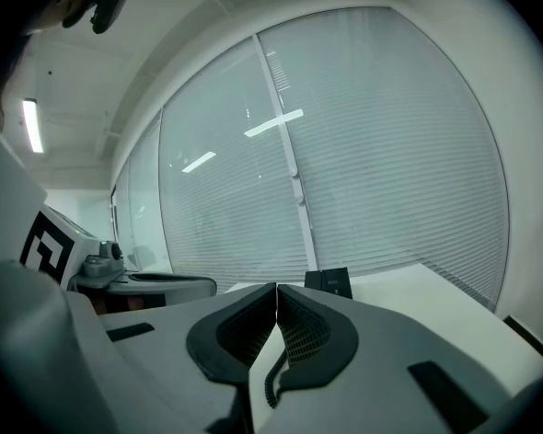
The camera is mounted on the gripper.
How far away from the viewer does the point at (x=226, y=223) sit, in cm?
67.9 cm.
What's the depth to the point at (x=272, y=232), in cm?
58.9 cm.
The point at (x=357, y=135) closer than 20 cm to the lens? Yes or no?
No.
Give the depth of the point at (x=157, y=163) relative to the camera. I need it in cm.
92.2 cm.
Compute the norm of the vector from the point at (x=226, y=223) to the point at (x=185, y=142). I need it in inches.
25.3 in.
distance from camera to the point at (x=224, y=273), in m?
0.715 m.
